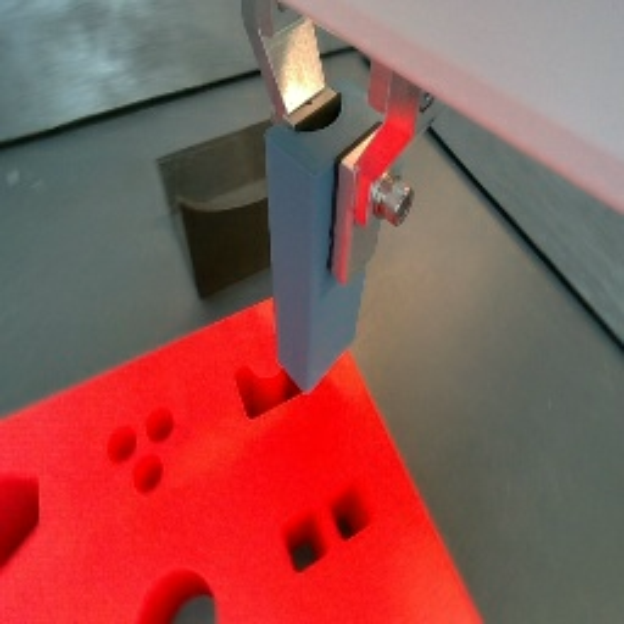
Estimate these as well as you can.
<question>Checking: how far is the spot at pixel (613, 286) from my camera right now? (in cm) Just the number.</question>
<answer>31</answer>
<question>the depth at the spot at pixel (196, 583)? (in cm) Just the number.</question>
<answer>19</answer>
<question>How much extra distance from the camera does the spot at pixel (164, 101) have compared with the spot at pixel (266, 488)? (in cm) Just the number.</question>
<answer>25</answer>
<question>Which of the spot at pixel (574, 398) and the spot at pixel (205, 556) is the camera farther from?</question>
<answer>spot at pixel (574, 398)</answer>
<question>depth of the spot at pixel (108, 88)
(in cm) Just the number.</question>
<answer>42</answer>
